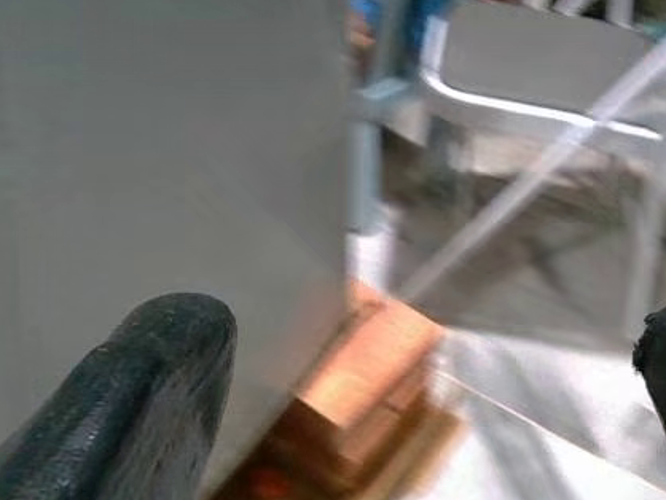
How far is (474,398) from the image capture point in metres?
0.94

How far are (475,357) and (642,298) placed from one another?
26.9 centimetres

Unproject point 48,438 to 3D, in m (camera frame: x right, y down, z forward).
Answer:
(-0.027, 0.018, 0.063)

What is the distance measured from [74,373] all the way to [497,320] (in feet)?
3.36

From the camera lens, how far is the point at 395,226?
3.999 ft

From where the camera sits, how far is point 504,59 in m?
0.92

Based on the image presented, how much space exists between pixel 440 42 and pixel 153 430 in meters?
0.94

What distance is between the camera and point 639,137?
81.2 centimetres

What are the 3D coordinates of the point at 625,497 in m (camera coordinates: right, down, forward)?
(0.391, 0.331, 0.812)

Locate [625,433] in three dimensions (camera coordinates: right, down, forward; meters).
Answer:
(0.421, 0.265, 0.882)

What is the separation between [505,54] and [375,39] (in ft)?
0.66

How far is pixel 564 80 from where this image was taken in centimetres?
87.9

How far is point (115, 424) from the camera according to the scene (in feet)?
0.21

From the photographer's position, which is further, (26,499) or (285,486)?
(285,486)

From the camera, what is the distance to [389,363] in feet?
2.50

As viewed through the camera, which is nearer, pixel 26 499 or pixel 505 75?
pixel 26 499

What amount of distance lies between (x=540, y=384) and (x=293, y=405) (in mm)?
419

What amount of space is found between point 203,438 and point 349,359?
67.9 centimetres

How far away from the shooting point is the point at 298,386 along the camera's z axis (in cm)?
71.9

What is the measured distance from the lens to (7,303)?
0.35m
